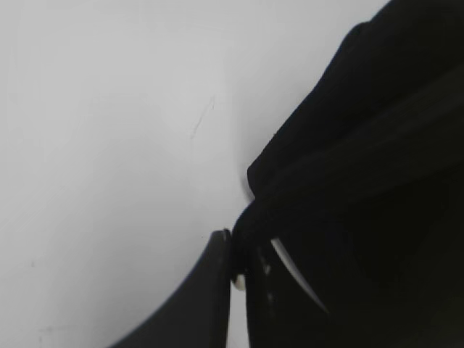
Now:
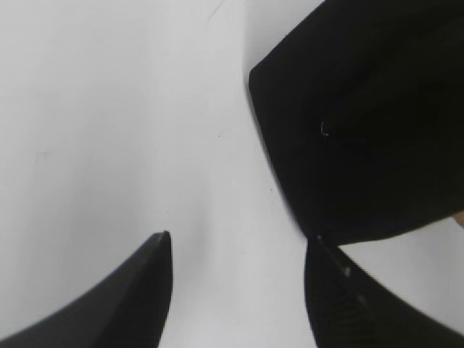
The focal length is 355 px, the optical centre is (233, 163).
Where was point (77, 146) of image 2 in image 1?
[65, 305]
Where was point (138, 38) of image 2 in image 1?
[112, 171]
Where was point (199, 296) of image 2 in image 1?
out of view
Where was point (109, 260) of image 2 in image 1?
out of view
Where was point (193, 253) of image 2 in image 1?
out of view
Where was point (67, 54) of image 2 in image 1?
[44, 208]
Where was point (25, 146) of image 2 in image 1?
[11, 320]
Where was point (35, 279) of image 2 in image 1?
out of view
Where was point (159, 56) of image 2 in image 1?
[136, 183]
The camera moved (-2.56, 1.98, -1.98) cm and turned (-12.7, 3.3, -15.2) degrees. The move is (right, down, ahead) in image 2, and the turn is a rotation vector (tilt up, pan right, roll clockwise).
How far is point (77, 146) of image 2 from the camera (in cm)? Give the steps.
In image 1: (65, 305)
Lens distortion: small
Without the rotation = (65, 305) rotated by (12.7, -3.3, 15.2) degrees = (27, 174)
Shift in x = 27 - 77 = -50 px
Pixels from centre = 27 - 233 = -206 px
Depth = (focal length · move right - pixels from centre · move ahead) / shift = (355 · (-2.56) - (-206) · (-1.98)) / (-50) = (-908.8 - 407.88) / (-50) = -1316.68 / (-50) = 26.3 cm
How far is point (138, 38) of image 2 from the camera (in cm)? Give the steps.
In image 1: (112, 171)
Lens distortion: small
Without the rotation = (112, 171) rotated by (12.7, -3.3, 15.2) degrees = (98, 55)
Shift in x = 98 - 138 = -40 px
Pixels from centre = 98 - 233 = -135 px
Depth = (focal length · move right - pixels from centre · move ahead) / shift = (355 · (-2.56) - (-135) · (-1.98)) / (-40) = (-908.8 - 267.3) / (-40) = -1176.1 / (-40) = 29.4 cm
